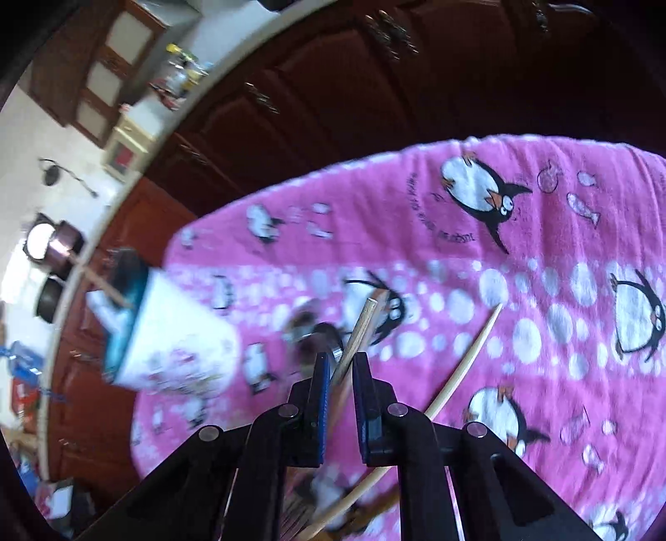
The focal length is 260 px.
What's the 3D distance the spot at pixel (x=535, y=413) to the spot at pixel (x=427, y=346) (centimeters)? 7.8 cm
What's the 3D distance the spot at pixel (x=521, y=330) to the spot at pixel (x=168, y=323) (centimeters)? 24.2 cm
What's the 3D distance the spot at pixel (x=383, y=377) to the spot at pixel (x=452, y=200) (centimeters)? 11.6 cm
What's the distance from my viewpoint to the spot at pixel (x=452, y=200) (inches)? 5.3 in
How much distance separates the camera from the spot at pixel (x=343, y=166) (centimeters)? 18.2 cm
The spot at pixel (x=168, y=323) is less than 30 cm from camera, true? yep
